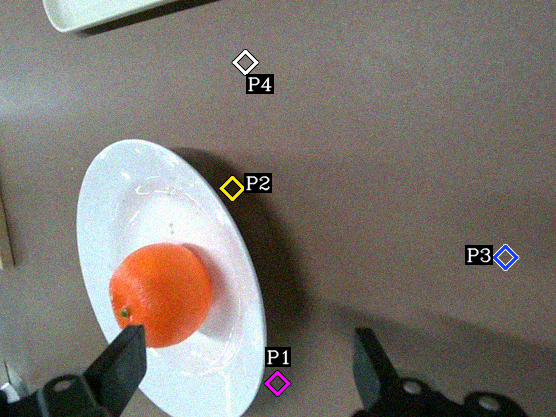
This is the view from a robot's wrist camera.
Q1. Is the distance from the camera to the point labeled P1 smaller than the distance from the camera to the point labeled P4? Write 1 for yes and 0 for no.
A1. 0

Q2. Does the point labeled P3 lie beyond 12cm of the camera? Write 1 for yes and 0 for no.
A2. 1

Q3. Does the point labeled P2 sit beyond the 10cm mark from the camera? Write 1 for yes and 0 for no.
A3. 1

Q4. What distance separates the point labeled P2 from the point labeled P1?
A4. My estimate is 14.5cm.

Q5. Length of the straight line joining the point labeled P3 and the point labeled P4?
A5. Around 17.6cm, point to point.

